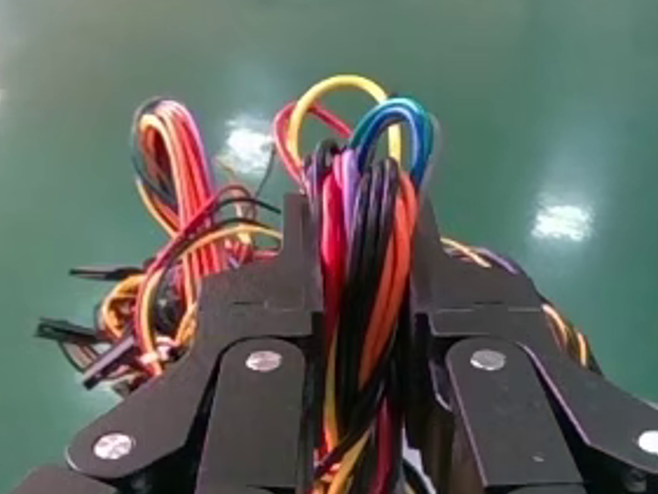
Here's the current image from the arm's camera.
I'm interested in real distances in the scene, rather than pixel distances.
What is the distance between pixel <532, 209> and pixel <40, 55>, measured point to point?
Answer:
Looks like 1.32 m.
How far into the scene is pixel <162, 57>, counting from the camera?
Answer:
Depth: 2.69 m.
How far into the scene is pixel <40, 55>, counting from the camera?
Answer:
That's 2.63 m.
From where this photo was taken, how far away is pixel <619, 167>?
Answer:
Depth: 2.45 m.
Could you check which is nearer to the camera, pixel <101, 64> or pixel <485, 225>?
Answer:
The nearer one is pixel <485, 225>.
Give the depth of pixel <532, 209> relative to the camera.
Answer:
It's roughly 2.30 m from the lens.
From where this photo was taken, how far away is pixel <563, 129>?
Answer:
It's 2.57 m away.
